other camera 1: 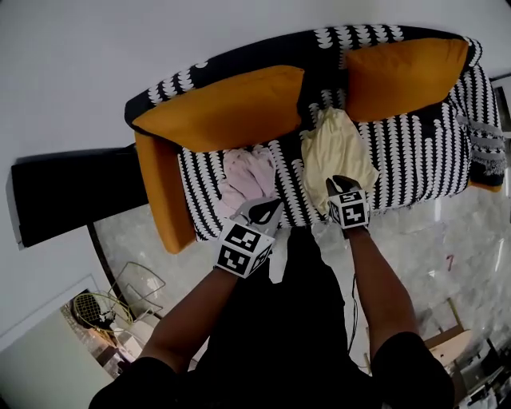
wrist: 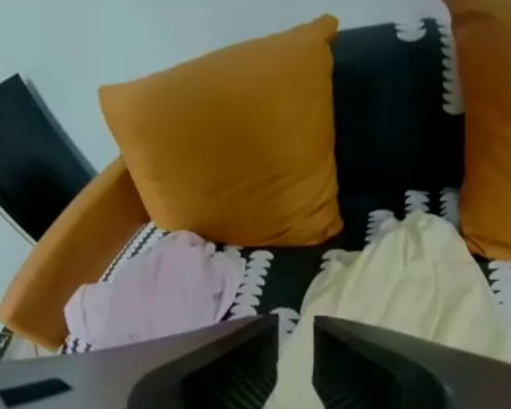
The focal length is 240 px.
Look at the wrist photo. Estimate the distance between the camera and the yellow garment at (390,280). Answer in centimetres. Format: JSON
{"result_cm": 26.7}
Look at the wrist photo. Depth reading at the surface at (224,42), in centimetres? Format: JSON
{"result_cm": 46.4}
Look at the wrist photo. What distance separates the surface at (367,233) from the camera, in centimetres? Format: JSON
{"result_cm": 37.2}
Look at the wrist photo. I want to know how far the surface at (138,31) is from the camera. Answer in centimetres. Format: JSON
{"result_cm": 50.7}
